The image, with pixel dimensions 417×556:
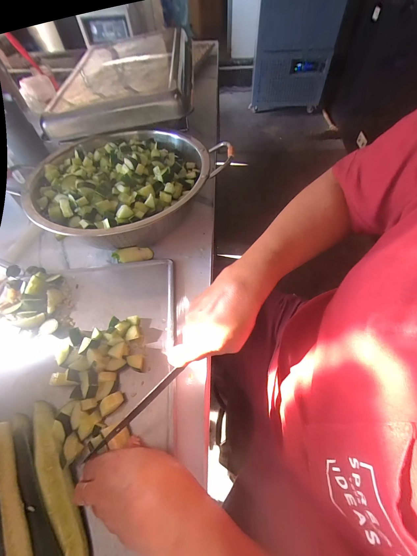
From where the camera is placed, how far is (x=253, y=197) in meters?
1.520

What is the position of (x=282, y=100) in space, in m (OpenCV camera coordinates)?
(0.634, -1.511, 1.973)

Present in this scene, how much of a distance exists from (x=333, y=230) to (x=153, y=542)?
33.2cm

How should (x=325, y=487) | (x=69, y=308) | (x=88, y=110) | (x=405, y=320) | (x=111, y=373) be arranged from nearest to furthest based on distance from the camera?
(x=405, y=320), (x=325, y=487), (x=111, y=373), (x=69, y=308), (x=88, y=110)

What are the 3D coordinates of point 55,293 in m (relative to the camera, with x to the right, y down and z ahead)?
(-0.271, 0.028, 0.410)

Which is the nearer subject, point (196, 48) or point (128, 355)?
point (128, 355)

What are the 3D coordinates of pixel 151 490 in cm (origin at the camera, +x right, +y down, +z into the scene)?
(-5.0, 18.4, 20.1)

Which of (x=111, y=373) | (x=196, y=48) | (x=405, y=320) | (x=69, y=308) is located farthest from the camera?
(x=196, y=48)

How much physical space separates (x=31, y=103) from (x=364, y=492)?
1.238m

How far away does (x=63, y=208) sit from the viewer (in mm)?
401

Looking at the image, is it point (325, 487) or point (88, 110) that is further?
point (88, 110)

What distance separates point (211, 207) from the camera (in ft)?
1.785

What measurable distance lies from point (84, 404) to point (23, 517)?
10.5 centimetres

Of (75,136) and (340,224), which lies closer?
(340,224)

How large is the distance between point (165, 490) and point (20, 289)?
415 mm

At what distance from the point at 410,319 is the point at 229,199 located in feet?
4.527

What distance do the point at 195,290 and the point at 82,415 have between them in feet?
0.780

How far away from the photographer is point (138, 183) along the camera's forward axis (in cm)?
42.9

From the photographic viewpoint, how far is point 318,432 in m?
0.214

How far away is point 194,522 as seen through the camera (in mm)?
187

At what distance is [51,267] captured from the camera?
462 mm

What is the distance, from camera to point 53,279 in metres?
0.429

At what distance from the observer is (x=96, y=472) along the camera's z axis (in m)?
0.228
